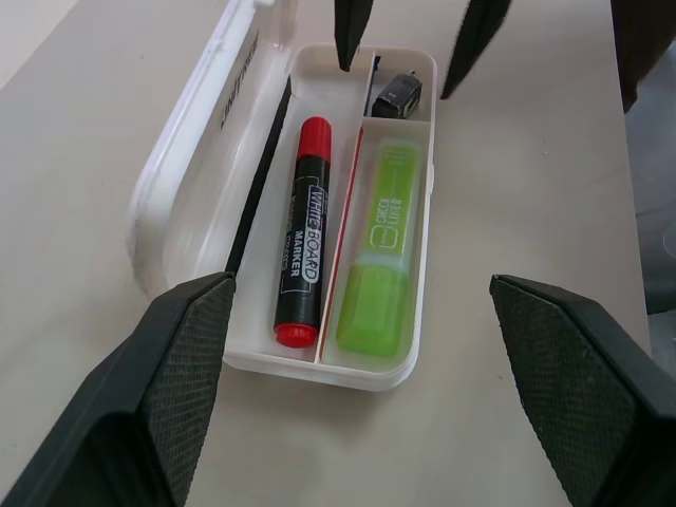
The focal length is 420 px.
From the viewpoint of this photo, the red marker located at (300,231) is 17.9 centimetres away.
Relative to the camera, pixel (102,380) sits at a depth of 5.9 centimetres.
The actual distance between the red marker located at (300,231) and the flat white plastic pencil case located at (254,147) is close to 7.1 centimetres.
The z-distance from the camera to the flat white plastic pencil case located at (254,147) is 22.2 centimetres.
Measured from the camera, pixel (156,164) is 10.5 centimetres away.
